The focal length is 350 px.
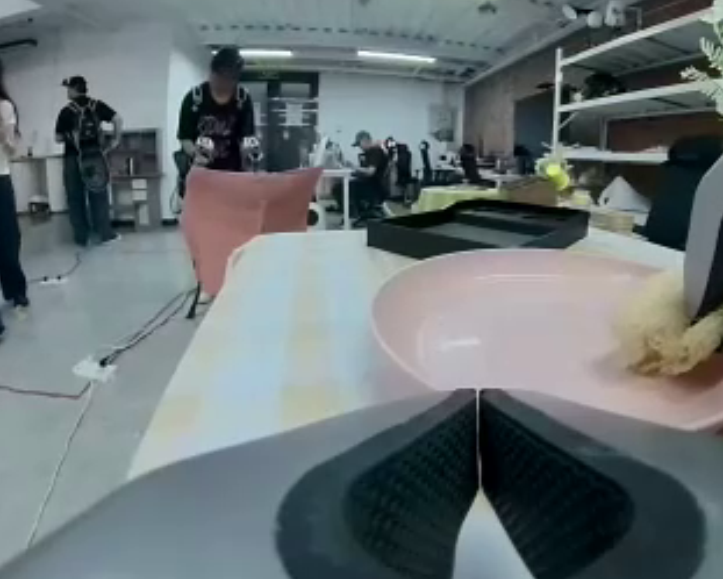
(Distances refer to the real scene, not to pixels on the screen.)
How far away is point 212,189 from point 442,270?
143.7 centimetres

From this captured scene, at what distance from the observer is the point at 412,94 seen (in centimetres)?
471.0

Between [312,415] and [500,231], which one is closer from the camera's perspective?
[312,415]

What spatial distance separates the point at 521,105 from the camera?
3.594m

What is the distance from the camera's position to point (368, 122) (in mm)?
4923

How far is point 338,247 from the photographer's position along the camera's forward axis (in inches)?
18.78

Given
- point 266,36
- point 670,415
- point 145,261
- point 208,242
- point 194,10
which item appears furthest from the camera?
point 266,36

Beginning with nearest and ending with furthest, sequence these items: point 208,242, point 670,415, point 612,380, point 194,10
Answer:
1. point 670,415
2. point 612,380
3. point 208,242
4. point 194,10

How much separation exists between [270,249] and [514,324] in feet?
1.124

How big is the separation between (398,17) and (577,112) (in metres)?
2.903

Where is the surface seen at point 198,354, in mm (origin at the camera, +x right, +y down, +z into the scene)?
(-107, 44, 239)

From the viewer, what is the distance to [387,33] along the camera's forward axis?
14.234ft

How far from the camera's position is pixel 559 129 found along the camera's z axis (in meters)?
2.573

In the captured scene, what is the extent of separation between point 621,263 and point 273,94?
5.840 meters

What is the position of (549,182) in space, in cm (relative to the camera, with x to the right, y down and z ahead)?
(60.3, -34.1, 98.7)

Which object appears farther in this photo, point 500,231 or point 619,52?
point 619,52

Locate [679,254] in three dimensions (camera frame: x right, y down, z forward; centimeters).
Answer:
(46.1, -3.2, 37.8)

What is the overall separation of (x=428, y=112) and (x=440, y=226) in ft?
16.300

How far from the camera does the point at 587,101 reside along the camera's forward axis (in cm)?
202.8

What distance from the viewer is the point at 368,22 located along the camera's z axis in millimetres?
4005

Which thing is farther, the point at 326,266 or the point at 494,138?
the point at 494,138

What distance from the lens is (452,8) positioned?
331.0 cm

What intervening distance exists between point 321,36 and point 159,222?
3.454m
